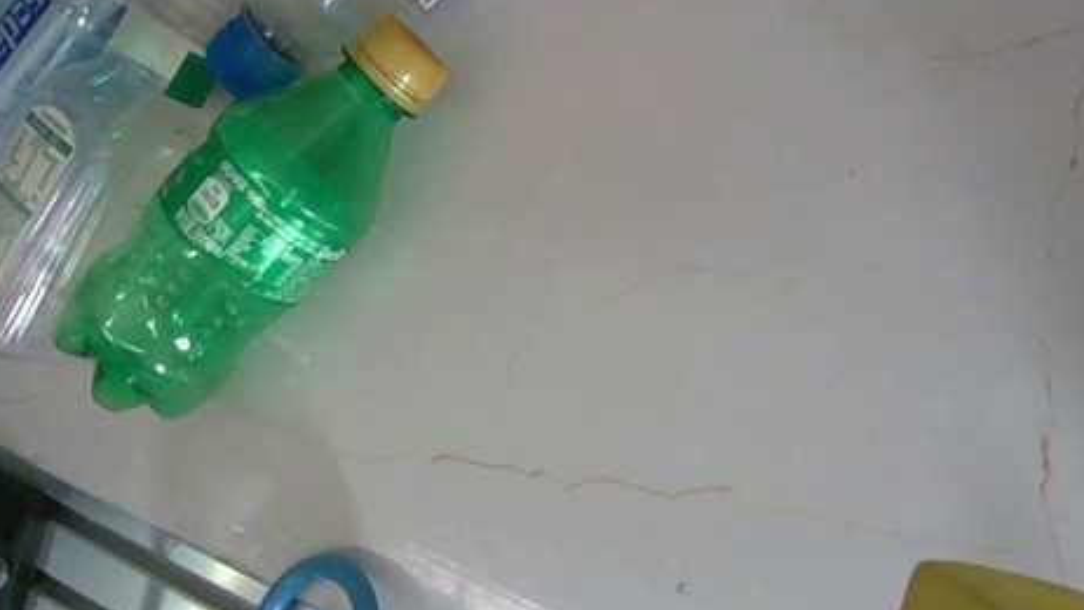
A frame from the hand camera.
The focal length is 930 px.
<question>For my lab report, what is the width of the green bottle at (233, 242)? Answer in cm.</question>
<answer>Best guess: 5.5 centimetres.</answer>
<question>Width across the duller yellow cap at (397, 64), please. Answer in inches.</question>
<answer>roughly 0.8 inches</answer>
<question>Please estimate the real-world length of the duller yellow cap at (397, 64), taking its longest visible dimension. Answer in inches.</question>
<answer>It's about 1.1 inches long.</answer>
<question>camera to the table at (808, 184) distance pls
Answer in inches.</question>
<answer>10.3 inches.</answer>
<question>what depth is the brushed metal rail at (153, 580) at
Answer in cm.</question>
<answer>I'd estimate 35.6 centimetres.</answer>
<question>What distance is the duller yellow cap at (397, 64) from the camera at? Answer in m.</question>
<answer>It's roughly 0.280 metres from the lens.</answer>
